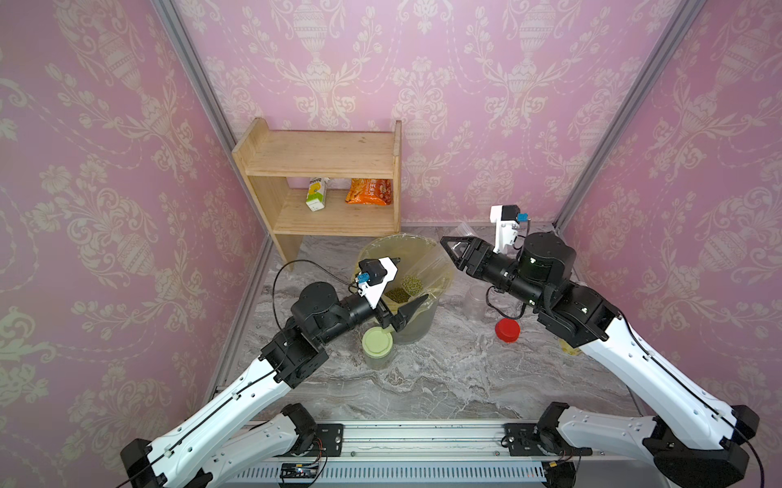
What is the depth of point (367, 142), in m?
0.841
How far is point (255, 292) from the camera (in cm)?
105.6
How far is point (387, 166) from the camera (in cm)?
75.8
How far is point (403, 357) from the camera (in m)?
0.892
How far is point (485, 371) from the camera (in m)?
0.865
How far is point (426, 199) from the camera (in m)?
1.152
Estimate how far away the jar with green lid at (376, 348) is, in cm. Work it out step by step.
Endpoints: (361, 348), (392, 348)
True size ≈ 7.7 cm
Size in the image = 392 − 361 = 31 px
Focal length ≈ 300 px
Depth = focal length × true size / size in the image = 300 × 7.7 / 31 = 74.5 cm
